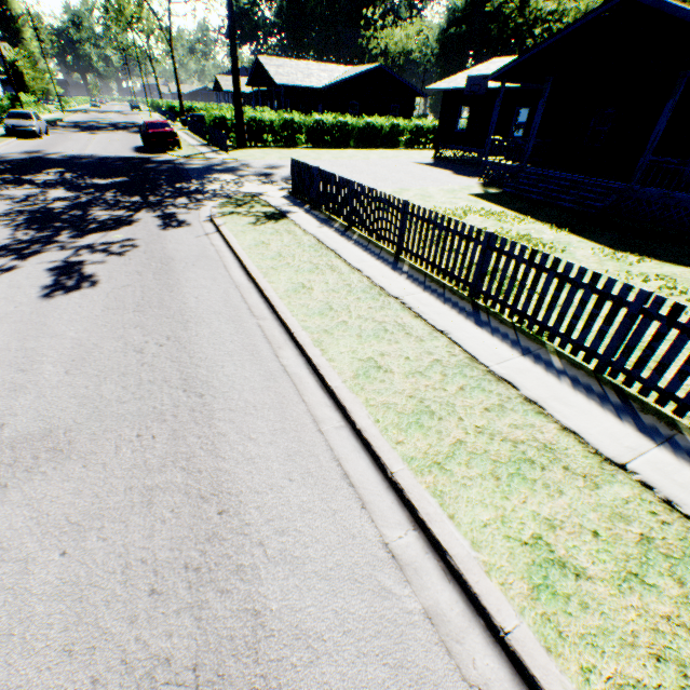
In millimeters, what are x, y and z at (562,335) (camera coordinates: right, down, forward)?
(3255, -148, 5184)

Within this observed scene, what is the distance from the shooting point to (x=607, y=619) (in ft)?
7.83

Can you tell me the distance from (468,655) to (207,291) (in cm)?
614

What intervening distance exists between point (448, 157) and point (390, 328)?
26964 millimetres

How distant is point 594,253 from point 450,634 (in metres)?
10.3

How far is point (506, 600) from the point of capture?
2445mm

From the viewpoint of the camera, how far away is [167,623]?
2325 millimetres

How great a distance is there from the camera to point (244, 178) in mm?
15799

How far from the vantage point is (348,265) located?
7.54m

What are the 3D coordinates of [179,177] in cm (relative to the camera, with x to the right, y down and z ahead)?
(-734, -745, 1534)

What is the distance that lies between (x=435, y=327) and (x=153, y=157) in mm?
22158

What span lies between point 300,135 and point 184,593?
33188 millimetres

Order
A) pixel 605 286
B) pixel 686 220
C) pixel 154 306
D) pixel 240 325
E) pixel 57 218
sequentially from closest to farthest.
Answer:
pixel 605 286
pixel 240 325
pixel 154 306
pixel 57 218
pixel 686 220

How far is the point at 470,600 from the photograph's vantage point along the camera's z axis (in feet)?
8.32

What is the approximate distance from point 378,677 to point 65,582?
2272 mm

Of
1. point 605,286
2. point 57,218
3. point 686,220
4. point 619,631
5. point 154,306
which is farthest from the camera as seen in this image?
point 686,220

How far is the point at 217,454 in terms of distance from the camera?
3.46 m

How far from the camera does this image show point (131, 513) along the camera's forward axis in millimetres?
2920

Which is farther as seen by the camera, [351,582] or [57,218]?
[57,218]

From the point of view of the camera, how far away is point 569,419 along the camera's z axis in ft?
13.0

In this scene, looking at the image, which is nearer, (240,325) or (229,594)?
(229,594)

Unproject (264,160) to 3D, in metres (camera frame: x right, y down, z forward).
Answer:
(-5.07, -11.58, 21.63)
